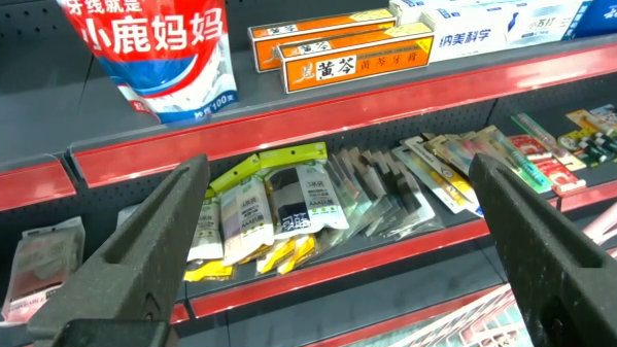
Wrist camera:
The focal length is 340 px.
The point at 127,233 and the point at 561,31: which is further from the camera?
the point at 561,31
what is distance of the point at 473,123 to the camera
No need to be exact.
approx. 96 centimetres
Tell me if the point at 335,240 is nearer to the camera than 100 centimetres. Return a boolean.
true
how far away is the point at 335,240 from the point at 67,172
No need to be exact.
approx. 46 centimetres
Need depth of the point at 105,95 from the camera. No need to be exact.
approx. 42 centimetres
